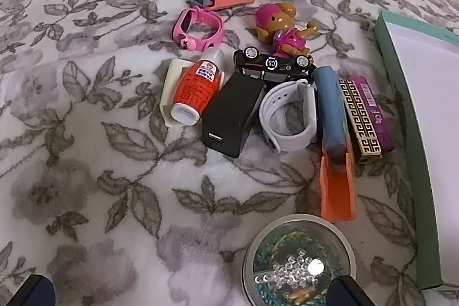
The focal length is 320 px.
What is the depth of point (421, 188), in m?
0.200
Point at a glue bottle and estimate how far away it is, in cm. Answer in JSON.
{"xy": [200, 81], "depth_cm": 22.4}
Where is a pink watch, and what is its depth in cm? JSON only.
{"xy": [194, 14], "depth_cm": 31.4}
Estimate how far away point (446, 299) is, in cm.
17.8
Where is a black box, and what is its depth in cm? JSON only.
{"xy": [229, 115], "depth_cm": 21.4}
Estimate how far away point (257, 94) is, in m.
0.224
